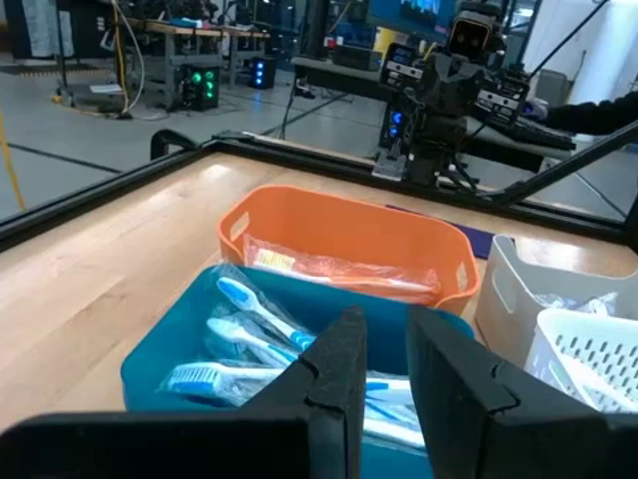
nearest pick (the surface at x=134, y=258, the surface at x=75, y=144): The surface at x=134, y=258.
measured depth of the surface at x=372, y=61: 120.3 cm.
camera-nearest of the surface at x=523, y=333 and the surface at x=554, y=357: The surface at x=554, y=357.
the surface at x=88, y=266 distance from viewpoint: 38.7 cm.
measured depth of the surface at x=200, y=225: 50.1 cm.
